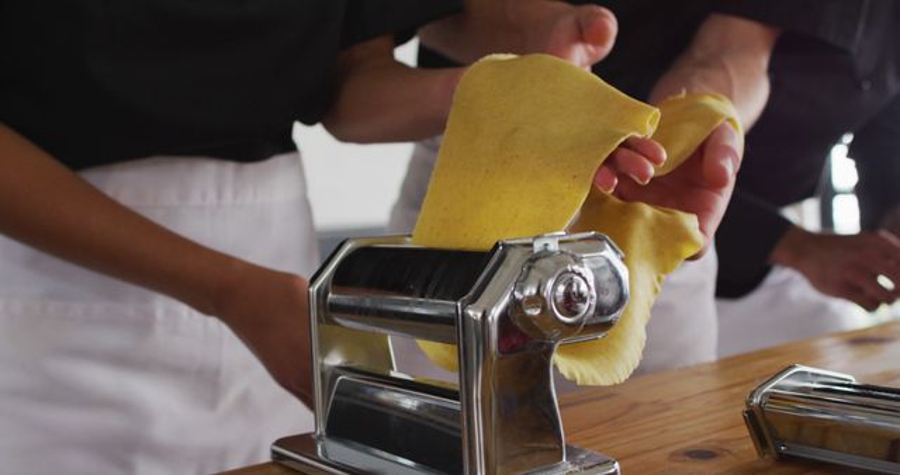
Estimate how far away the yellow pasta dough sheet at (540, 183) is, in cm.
53.1
